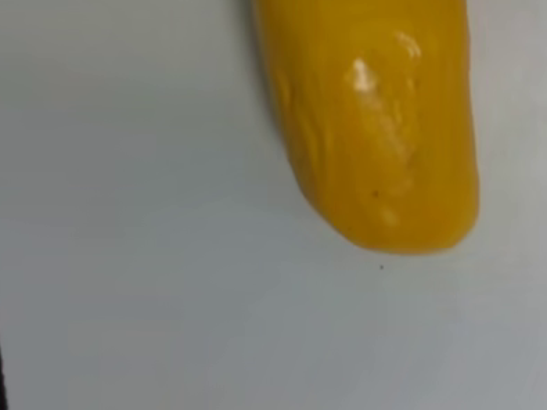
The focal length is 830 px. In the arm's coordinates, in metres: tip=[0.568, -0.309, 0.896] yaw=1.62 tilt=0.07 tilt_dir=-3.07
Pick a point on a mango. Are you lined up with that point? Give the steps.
Mango: pixel (369, 67)
Where the gripper would land: (346, 120)
Error right in the image ≈ 0.006 m
Error up in the image ≈ 0.016 m
Image right, in the arm's axes = (cos(yaw), sin(yaw)) = (cos(1.62), sin(1.62)) = (-0.049, 0.999)
Image up, in the arm's axes = (-sin(yaw), cos(yaw)) = (-0.999, -0.049)
Move = error right × image right + error up × image up = 0.006 × (-0.049, 0.999) + 0.016 × (-0.999, -0.049) = (-0.016, 0.005) m
Goal = tip + move = (0.568, -0.309) + (-0.016, 0.005) = (0.552, -0.304) m
Length of the move = √((-0.016)² + 0.005²) = 0.017 m
Lined up (within 0.02 m)? 0.017 < 0.02, so yes
